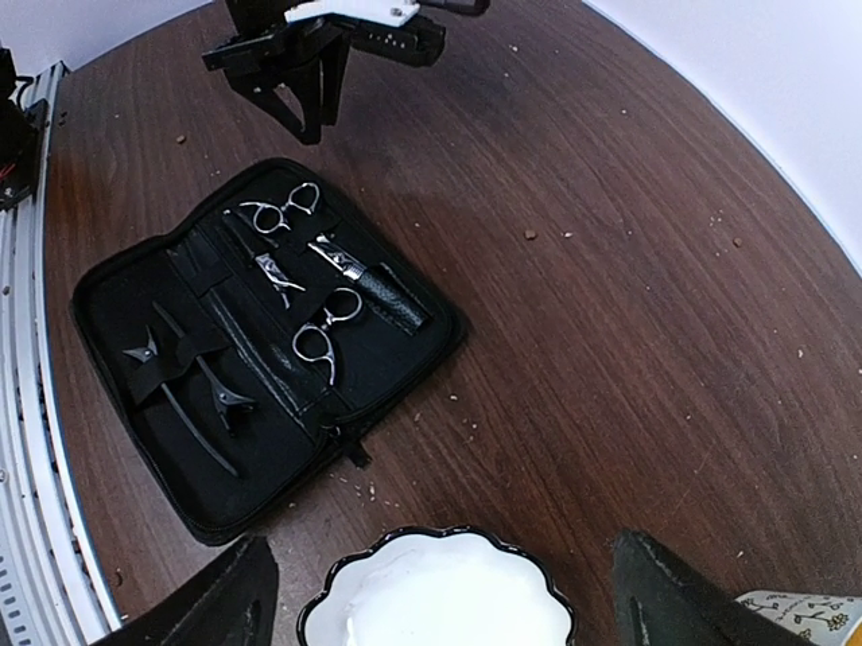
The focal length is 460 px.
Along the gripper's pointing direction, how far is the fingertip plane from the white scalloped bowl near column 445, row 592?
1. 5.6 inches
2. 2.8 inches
2.
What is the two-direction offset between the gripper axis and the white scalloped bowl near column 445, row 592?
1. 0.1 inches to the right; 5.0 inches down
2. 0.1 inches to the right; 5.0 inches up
1.
